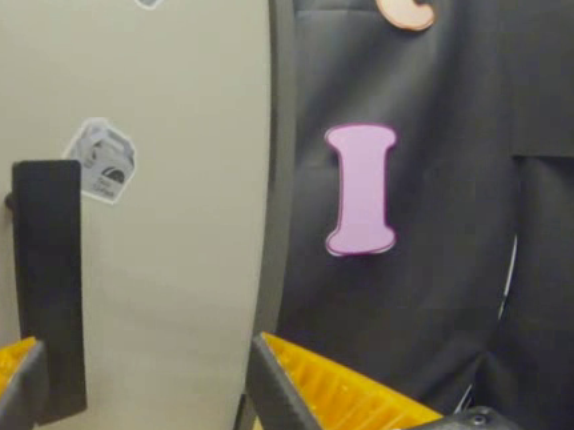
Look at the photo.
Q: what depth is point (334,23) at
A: 85.5 centimetres
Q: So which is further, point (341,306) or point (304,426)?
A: point (341,306)
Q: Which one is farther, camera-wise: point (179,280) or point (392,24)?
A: point (392,24)
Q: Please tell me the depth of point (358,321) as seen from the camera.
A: 97.6 centimetres
